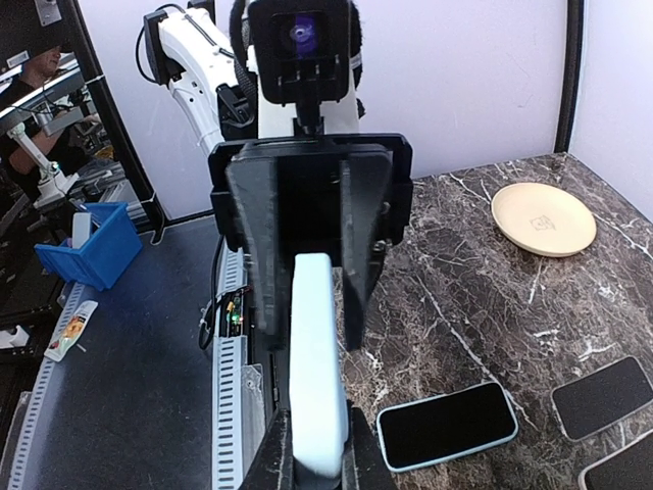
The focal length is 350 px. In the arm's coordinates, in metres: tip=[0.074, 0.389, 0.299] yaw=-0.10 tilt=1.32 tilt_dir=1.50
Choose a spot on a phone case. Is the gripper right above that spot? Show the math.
Phone case: at (506, 439)
Where the gripper would land: (318, 423)
Gap right in the picture ≈ 0.158 m
Gap up in the picture ≈ 0.055 m (as if seen from straight overhead; perspective puts the point's pixel below the landing spot)
Picture right, in the arm's axes = (cos(yaw), sin(yaw)) = (cos(-0.10), sin(-0.10)) = (0.995, -0.100)
Picture up, in the arm's axes = (-sin(yaw), cos(yaw)) = (0.100, 0.995)
Move = gap right × picture right + gap up × picture up = 0.158 × (0.995, -0.100) + 0.055 × (0.100, 0.995) = (0.163, 0.039) m
Goal = tip + move = (0.074, 0.389) + (0.163, 0.039) = (0.237, 0.428) m
Length of the move = √(0.163² + 0.039²) = 0.168 m
Lined up (within 0.02 m)? 0.168 ≥ 0.02, so no
